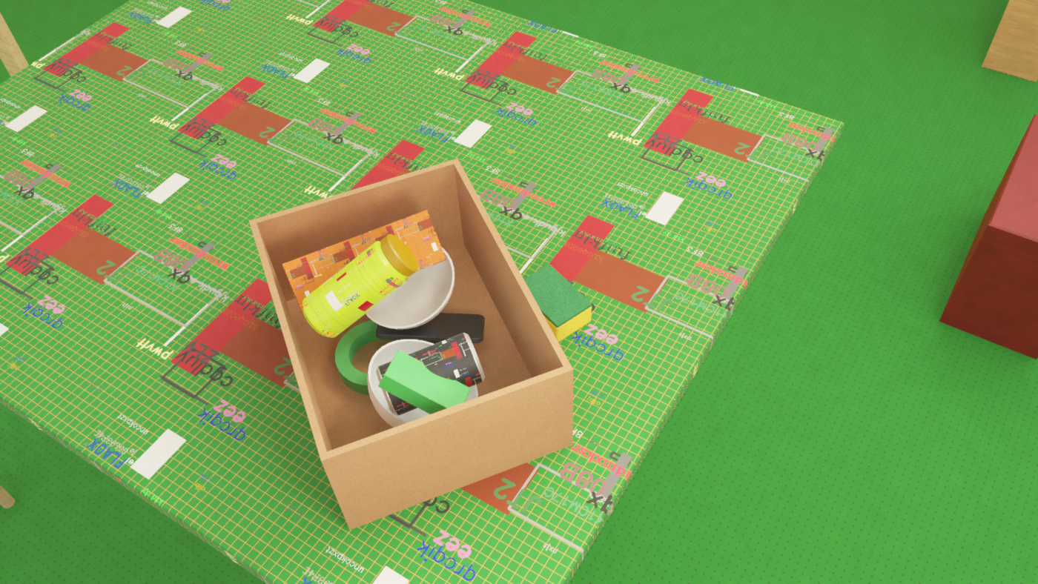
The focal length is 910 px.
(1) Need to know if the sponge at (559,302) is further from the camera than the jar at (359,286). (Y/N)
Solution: Y
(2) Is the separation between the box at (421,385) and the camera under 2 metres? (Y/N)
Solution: Y
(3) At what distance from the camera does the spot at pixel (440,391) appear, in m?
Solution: 1.09 metres
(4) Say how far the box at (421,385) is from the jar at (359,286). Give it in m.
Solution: 0.15 metres
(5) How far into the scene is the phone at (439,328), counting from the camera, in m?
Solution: 1.26 metres
